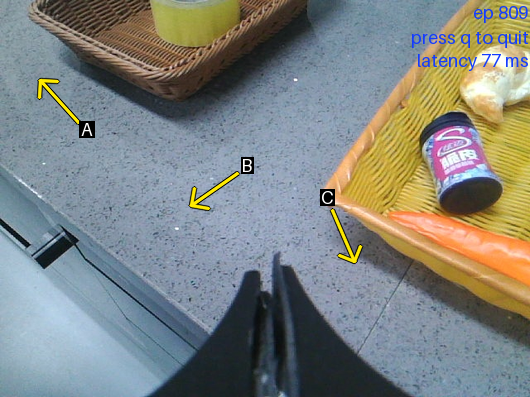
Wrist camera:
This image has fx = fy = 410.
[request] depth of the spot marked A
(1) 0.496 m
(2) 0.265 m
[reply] 1
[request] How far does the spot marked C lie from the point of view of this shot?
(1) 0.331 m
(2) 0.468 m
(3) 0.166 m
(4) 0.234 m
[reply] 1
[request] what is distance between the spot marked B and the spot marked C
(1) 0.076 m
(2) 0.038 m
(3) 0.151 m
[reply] 3
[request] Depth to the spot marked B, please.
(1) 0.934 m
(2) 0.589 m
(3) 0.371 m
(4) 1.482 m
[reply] 3
